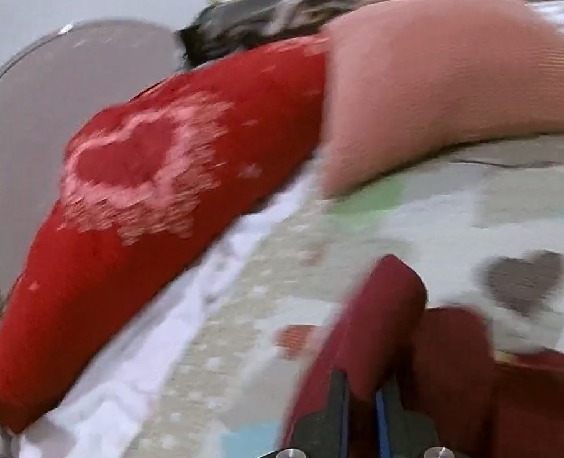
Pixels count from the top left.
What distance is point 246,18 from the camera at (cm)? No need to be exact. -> 86 cm.
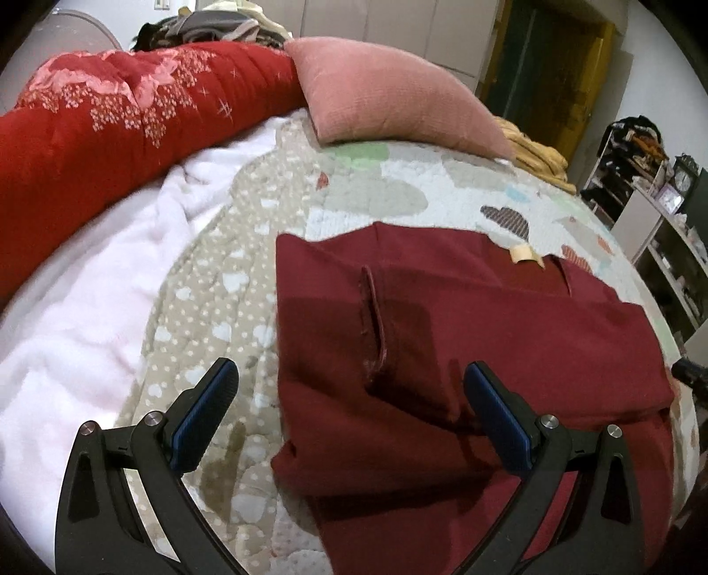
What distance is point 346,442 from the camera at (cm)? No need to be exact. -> 10 cm.
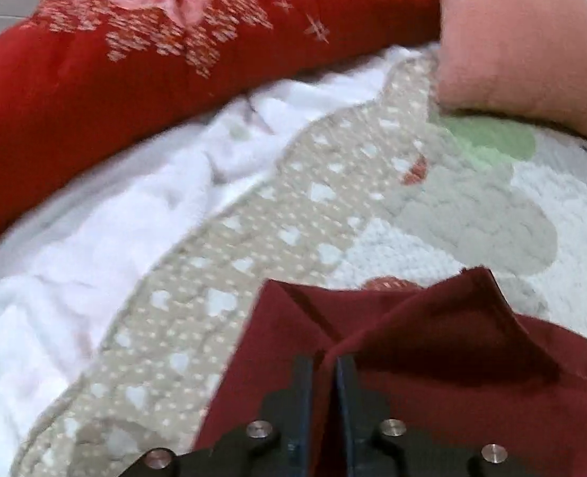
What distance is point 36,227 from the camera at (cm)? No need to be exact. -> 24 cm.
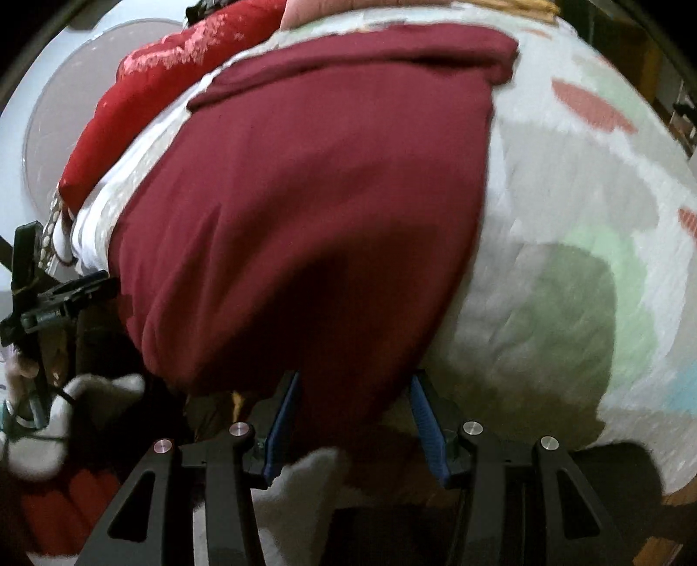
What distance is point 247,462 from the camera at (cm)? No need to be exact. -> 6 cm.
